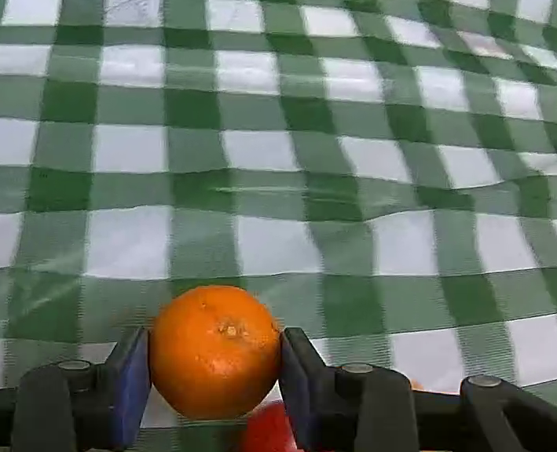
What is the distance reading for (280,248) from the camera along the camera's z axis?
0.797 feet

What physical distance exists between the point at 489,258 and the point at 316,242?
0.09 metres

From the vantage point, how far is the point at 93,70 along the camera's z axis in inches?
10.98

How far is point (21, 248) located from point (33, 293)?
0.02m

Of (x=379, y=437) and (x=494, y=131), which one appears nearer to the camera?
(x=379, y=437)

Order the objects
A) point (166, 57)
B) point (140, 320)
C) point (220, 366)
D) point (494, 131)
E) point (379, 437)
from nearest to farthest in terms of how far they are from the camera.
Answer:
point (379, 437), point (220, 366), point (140, 320), point (166, 57), point (494, 131)

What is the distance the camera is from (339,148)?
291mm

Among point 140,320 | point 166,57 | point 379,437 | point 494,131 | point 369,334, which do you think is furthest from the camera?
point 494,131

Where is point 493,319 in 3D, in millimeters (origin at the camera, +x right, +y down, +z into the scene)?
(98, 43, 251)

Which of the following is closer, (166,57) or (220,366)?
(220,366)

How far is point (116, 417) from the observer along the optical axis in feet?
0.31

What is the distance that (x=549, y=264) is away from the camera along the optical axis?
0.919 ft

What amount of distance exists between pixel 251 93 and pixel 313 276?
11.2 cm

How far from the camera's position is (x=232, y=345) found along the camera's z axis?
137 millimetres

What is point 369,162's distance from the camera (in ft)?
0.95

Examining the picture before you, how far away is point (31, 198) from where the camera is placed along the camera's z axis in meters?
0.22

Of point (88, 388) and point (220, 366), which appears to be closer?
point (88, 388)

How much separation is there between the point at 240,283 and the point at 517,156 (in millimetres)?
200

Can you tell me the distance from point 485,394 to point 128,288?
15.0 cm

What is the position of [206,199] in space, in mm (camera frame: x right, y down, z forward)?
(-31, -11, 247)

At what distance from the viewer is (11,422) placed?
0.09 m

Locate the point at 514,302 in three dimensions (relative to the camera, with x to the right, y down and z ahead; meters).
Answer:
(0.112, 0.037, 0.259)

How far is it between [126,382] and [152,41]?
245 millimetres
